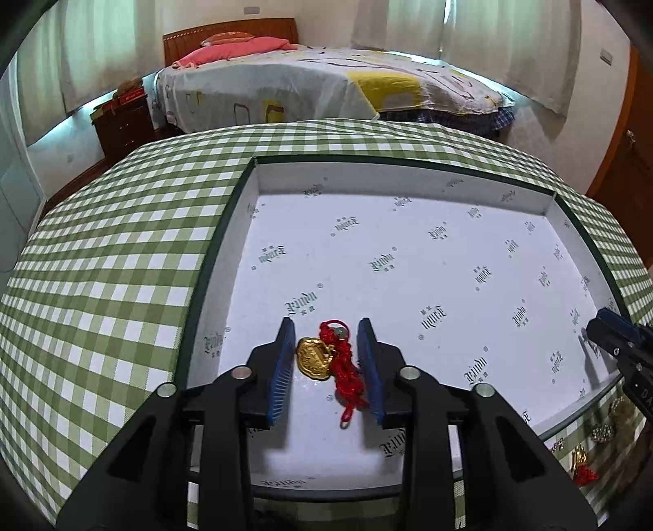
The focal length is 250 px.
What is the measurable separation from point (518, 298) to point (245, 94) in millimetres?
739

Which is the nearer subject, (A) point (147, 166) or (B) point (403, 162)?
(B) point (403, 162)

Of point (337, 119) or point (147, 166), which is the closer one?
point (147, 166)

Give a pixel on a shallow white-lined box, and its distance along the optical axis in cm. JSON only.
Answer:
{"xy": [245, 216], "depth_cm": 17.0}

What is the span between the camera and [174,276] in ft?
0.50

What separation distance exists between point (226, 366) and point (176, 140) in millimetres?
444

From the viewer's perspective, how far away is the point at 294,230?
0.583 ft

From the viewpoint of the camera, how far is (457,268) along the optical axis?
0.16m

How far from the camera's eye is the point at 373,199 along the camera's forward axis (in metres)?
0.20

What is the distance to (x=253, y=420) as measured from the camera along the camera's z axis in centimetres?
6.1

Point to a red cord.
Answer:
(347, 378)

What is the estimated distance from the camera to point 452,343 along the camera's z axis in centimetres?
12.6

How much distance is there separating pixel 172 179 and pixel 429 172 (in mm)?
264

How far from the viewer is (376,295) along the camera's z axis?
14.6 centimetres

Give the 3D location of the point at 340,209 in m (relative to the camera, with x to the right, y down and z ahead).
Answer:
(0.010, -0.042, 0.194)

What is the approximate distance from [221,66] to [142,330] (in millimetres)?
896

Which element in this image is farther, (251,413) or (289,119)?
(289,119)

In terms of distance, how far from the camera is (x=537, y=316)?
0.13m

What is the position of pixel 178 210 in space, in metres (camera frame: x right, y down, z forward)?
(-0.134, -0.047, 0.196)
